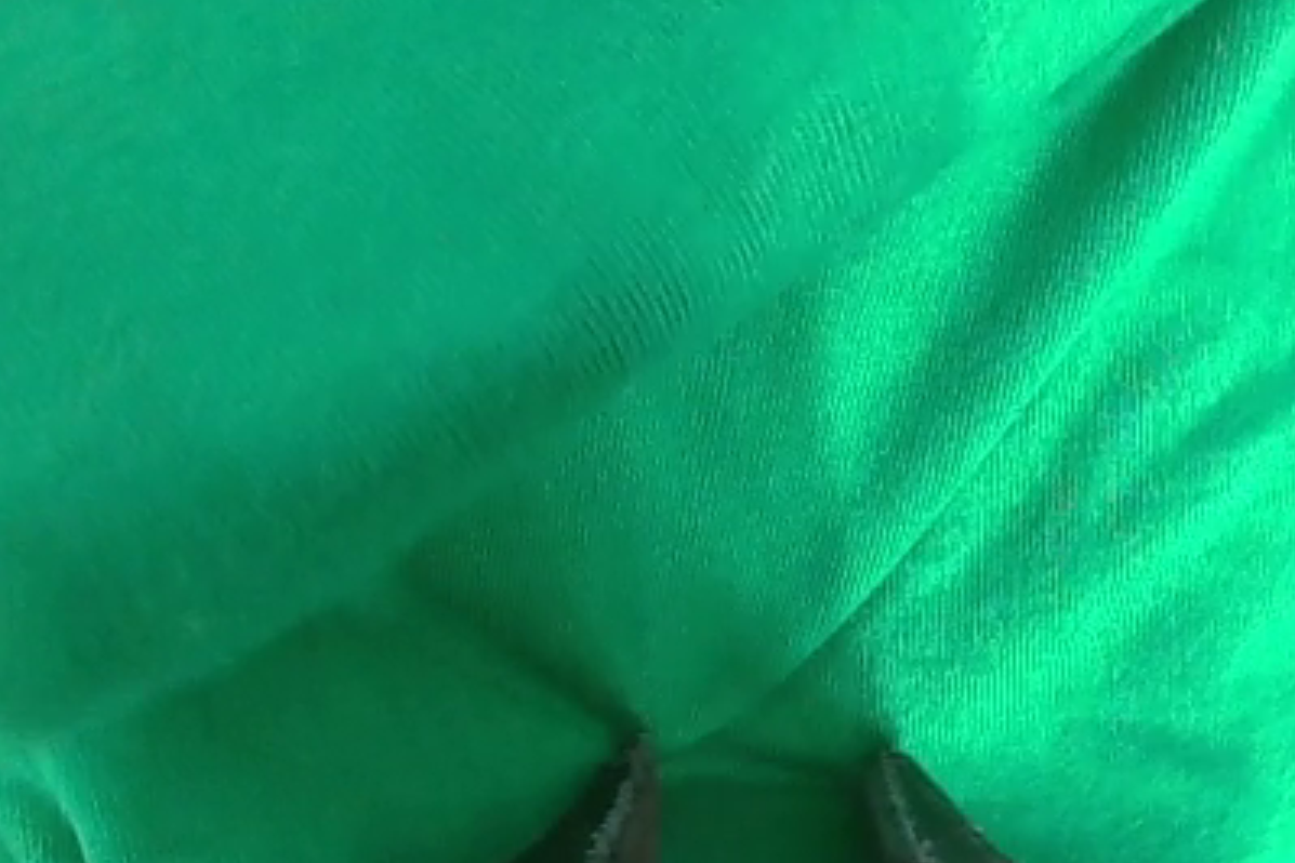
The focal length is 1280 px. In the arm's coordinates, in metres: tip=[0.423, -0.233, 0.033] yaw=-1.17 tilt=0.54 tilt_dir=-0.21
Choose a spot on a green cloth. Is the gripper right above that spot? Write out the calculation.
Green cloth: at (1157, 329)
Where the gripper would land: (765, 768)
Offset right in the picture ≈ 0.049 m
Offset up in the picture ≈ 0.048 m
Picture right, in the arm's axes = (cos(yaw), sin(yaw)) = (cos(-1.17), sin(-1.17)) = (0.390, -0.921)
Picture up, in the arm's axes = (-sin(yaw), cos(yaw)) = (0.921, 0.390)
Move = offset right * picture right + offset up * picture up = 0.049 * (0.390, -0.921) + 0.048 * (0.921, 0.390) = (0.063, -0.026) m
New position = tip + move = (0.423, -0.233) + (0.063, -0.026) = (0.486, -0.259) m
Distance to move = sqrt(0.063^2 + (-0.026)^2) = 0.068 m
Lined up (within 0.02 m)? 0.068 >= 0.02, so no
